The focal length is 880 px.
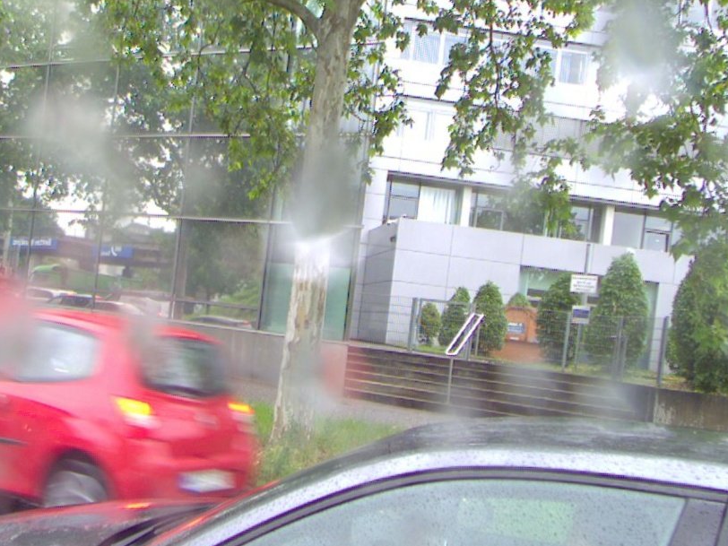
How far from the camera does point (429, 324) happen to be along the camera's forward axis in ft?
118

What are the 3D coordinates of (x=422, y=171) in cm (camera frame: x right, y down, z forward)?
(274, -476, 4481)

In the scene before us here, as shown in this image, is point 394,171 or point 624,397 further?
point 394,171

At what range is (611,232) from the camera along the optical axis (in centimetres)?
4727

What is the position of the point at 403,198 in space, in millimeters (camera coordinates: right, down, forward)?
(1837, -3581, 45863)

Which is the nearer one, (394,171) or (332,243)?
(332,243)

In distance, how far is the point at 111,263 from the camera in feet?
73.2

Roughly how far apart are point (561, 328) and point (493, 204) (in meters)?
24.4

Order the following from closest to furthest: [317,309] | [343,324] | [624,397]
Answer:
[317,309]
[624,397]
[343,324]

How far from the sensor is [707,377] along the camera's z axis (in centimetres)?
1688

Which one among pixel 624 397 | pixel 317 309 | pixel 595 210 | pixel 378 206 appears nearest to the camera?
pixel 317 309

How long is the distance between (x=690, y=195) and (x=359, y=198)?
11125 millimetres

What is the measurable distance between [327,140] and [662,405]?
9783mm

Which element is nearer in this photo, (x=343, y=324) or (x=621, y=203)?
(x=343, y=324)

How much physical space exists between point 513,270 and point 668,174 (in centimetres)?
3013

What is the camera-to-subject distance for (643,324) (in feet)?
68.7

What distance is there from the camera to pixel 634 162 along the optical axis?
891cm

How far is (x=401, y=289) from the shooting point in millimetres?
38200

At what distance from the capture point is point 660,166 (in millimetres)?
8989

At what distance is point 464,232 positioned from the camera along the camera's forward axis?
38870mm

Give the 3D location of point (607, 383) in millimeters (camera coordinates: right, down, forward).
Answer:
(4854, 2173, 18641)

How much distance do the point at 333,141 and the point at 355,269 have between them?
974cm

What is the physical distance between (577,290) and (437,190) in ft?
81.9
